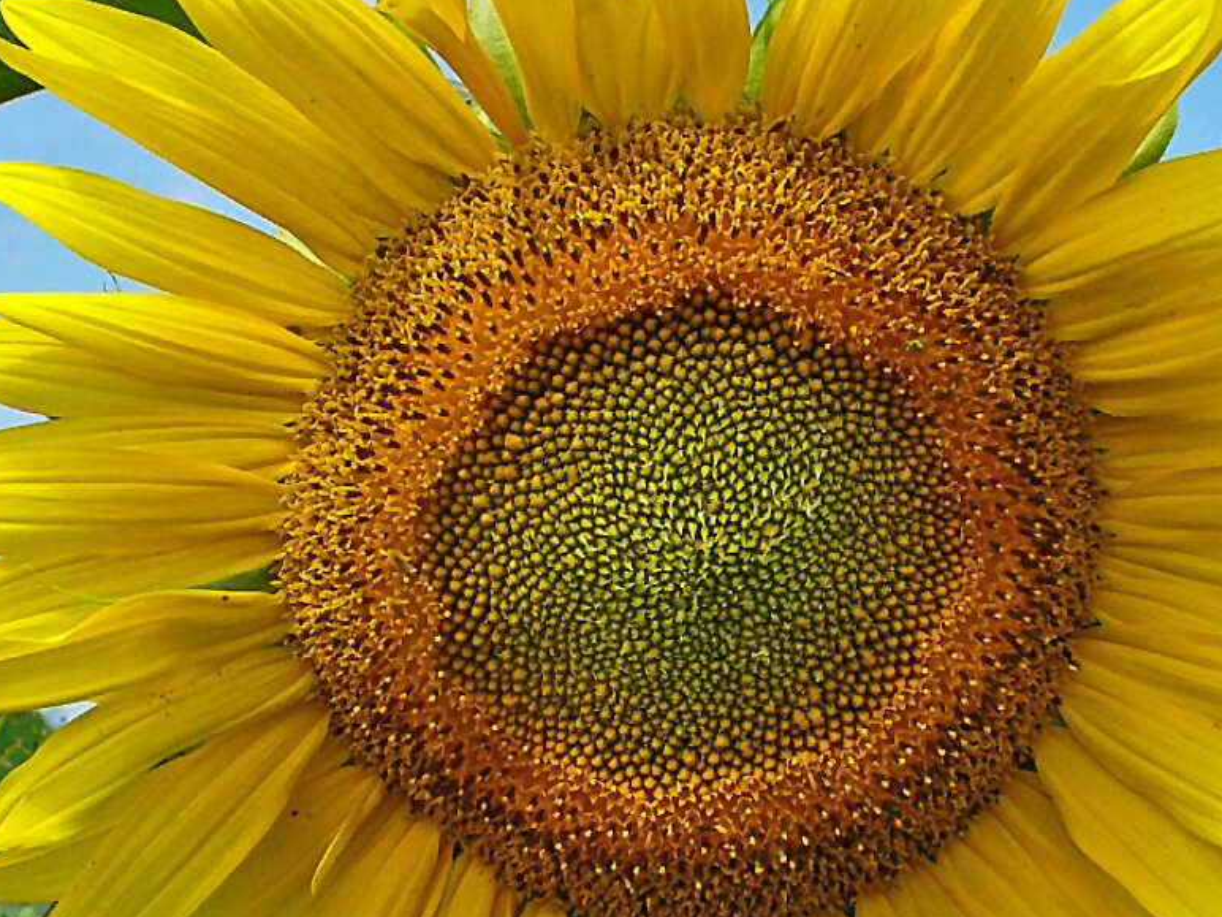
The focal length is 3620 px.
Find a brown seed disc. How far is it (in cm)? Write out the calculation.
Location: (692, 523)
Endpoints: (293, 528), (1096, 517)
Size in the image = sqrt((1096 - 293)^2 + (528 - 517)^2) = 803 px
True size ≈ 12.3 cm
Depth = focal length * true size / size in the image = 3620 * 12.3 / 803 = 55.4 cm
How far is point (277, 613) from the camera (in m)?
0.570
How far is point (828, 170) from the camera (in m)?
0.547
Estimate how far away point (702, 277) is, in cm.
54.4
